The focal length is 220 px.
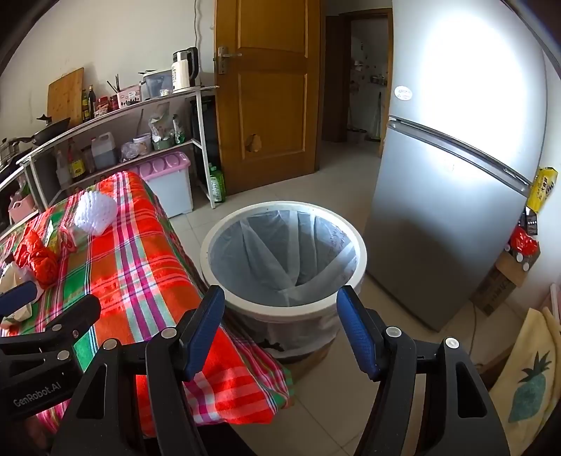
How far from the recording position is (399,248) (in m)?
0.657

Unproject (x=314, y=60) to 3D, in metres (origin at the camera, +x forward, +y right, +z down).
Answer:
(1.133, 0.251, -1.239)

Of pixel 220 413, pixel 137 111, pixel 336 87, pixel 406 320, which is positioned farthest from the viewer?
pixel 336 87

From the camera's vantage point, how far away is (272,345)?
11.02 inches

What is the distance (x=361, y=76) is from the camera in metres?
2.427

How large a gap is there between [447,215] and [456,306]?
301 millimetres

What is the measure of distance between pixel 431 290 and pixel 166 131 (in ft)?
5.074

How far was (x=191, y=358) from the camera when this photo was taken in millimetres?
63

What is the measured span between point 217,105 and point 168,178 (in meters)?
0.500

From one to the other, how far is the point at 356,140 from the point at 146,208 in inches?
126.19

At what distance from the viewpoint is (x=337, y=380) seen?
1.748 feet

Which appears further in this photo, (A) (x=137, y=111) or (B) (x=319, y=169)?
(B) (x=319, y=169)

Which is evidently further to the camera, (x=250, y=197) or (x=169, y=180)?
(x=250, y=197)

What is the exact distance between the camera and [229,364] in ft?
0.452

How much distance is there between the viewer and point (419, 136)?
1.516ft

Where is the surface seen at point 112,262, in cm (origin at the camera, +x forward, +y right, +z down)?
(21.0, -20.8, 3.3)

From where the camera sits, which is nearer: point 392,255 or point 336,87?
point 392,255

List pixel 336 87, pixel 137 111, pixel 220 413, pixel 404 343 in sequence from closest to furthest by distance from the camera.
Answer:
pixel 404 343 → pixel 220 413 → pixel 137 111 → pixel 336 87

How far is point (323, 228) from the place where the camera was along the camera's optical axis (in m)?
0.388

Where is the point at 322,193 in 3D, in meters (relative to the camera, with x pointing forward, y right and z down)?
(1.456, 0.299, -0.295)

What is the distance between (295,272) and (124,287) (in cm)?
35.3

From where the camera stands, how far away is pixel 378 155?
2.376 metres

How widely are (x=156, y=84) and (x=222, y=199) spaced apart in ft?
2.801
